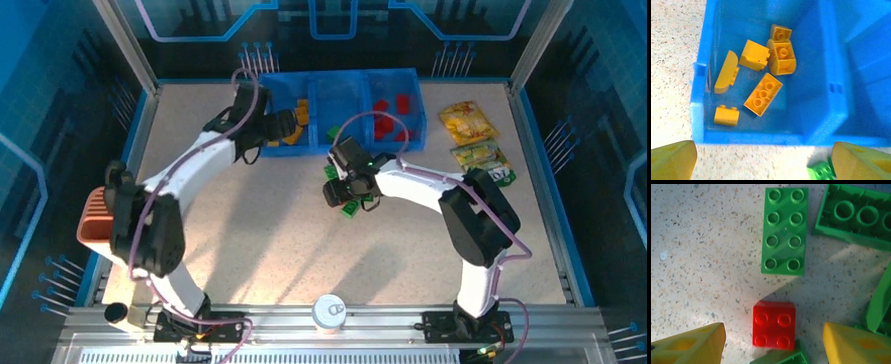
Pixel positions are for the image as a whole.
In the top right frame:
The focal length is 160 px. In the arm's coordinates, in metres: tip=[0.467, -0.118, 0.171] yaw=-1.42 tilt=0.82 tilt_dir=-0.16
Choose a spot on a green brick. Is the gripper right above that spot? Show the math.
Green brick: at (820, 175)
Going straight down, the gripper lands at: (737, 145)
Gap right in the picture ≈ 0.135 m
Gap up in the picture ≈ -0.047 m
Picture right, in the arm's axes = (cos(yaw), sin(yaw)) = (cos(-1.42), sin(-1.42)) = (0.150, -0.989)
Picture up, in the arm's axes = (-sin(yaw), cos(yaw)) = (0.989, 0.150)
Move = gap right · picture right + gap up · picture up = 0.135 · (0.150, -0.989) + (-0.047) · (0.989, 0.150) = (-0.026, -0.141) m
New position = tip + move = (0.467, -0.118) + (-0.026, -0.141) = (0.441, -0.259) m
Distance to move = √((-0.026)² + (-0.141)²) = 0.143 m
Lined up (within 0.02 m)? 0.143 ≥ 0.02, so no
